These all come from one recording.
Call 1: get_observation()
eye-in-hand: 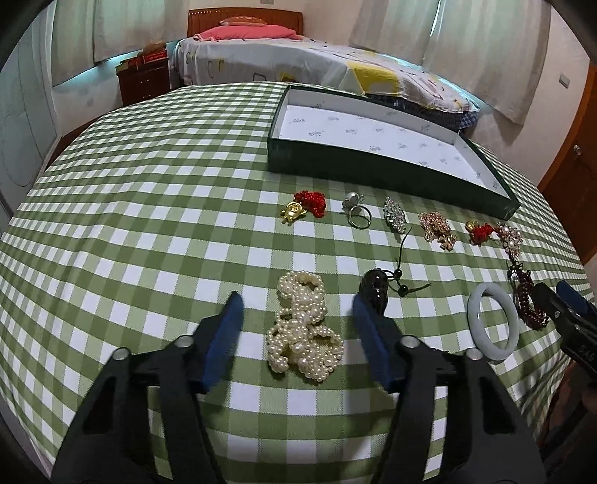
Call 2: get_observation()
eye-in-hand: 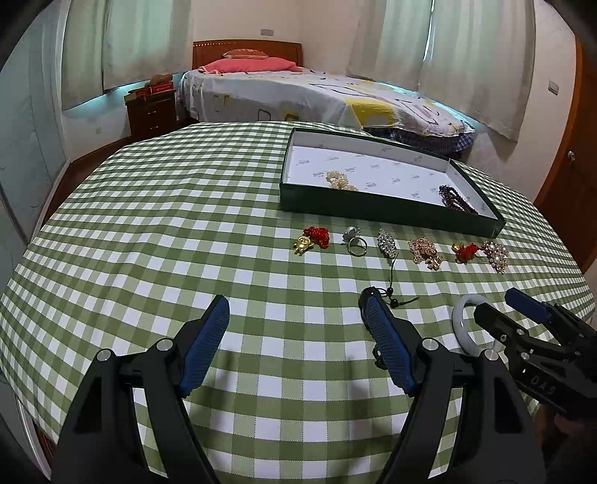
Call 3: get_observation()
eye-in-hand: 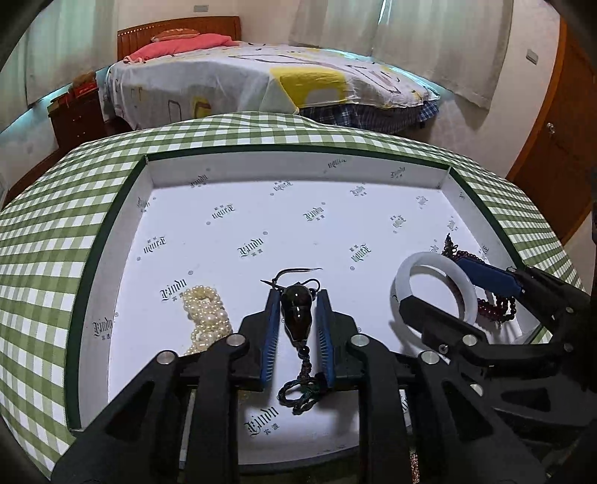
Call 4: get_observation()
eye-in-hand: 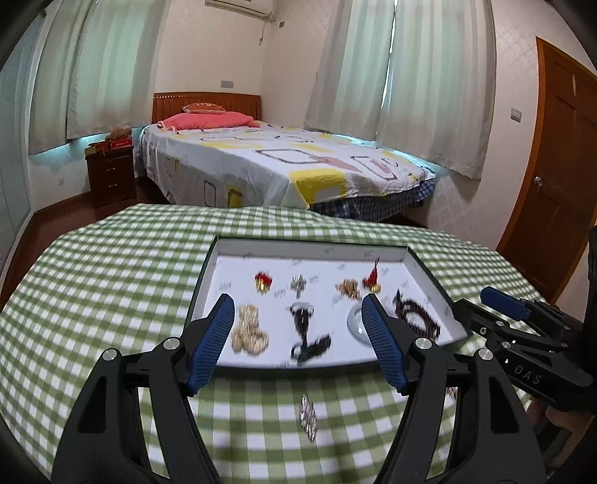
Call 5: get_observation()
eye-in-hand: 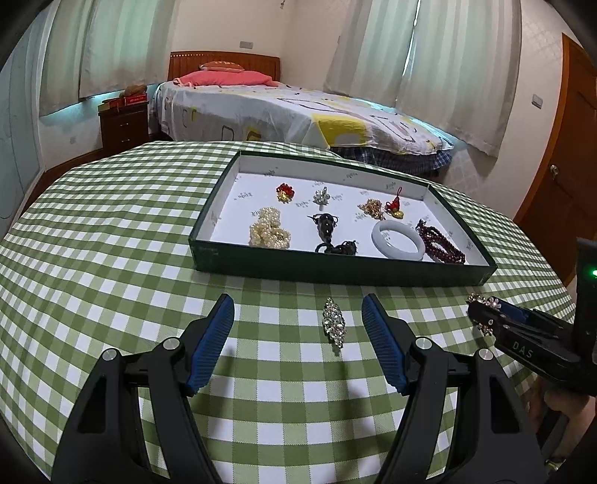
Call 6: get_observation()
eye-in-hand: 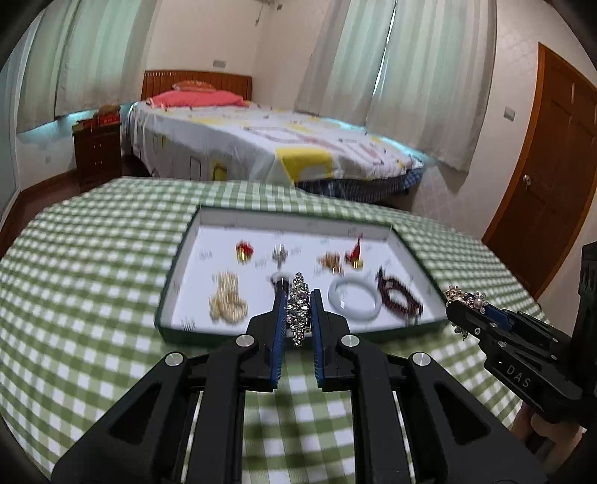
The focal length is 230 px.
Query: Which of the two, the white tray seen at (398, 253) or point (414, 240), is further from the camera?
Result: As for the white tray seen at (398, 253) and point (414, 240), the farther away is point (414, 240).
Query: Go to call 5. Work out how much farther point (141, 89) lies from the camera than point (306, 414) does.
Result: With point (306, 414) set to zero depth, point (141, 89) sits at 1187 millimetres.
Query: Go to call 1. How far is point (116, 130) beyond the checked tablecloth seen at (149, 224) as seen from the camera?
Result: The difference in camera distance, point (116, 130) minus the checked tablecloth seen at (149, 224), is 103 millimetres.
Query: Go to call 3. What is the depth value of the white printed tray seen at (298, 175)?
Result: The distance from the camera to the white printed tray seen at (298, 175) is 208 millimetres.
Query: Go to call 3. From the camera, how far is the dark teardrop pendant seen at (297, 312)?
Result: The dark teardrop pendant seen at (297, 312) appears at a camera distance of 117 millimetres.
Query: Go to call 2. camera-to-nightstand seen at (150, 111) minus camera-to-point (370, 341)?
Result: Behind point (370, 341), at a greater camera distance, sits the nightstand seen at (150, 111), by 1292 millimetres.
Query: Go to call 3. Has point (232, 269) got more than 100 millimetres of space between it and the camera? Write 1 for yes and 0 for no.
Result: 1
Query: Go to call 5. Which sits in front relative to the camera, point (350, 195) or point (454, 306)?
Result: Point (350, 195) and point (454, 306) differ in depth, and the closer of them is point (454, 306).
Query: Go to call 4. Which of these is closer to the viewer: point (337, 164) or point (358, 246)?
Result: Of point (337, 164) and point (358, 246), the camera is closer to point (358, 246).
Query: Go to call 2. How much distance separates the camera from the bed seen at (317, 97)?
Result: The range from the camera to the bed seen at (317, 97) is 600 millimetres.
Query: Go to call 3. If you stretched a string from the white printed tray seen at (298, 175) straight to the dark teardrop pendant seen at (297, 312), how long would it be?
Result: A straight line from the white printed tray seen at (298, 175) to the dark teardrop pendant seen at (297, 312) would be 134 millimetres long.
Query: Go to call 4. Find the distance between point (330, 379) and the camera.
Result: The camera's distance to point (330, 379) comes out to 197 millimetres.
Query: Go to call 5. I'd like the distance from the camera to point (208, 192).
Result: The range from the camera to point (208, 192) is 281 millimetres.
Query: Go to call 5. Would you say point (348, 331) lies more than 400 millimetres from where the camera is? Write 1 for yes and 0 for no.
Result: 0
